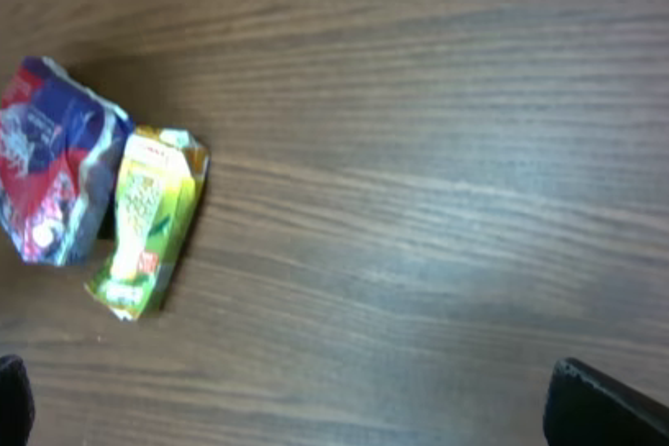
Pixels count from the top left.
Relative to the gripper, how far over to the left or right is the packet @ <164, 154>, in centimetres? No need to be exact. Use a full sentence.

To be in line with the packet @ <164, 154>, the fingertips should slide 9 centimetres left.

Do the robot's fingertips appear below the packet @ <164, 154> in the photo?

Yes.

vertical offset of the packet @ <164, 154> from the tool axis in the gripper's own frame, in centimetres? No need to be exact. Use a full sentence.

The up/down move of the end effector in its own frame that lines it up with the packet @ <164, 154> is 6 centimetres down.

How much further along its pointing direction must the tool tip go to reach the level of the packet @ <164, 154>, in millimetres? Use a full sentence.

To be level with the packet @ <164, 154>, the gripper must still advance 289 millimetres.

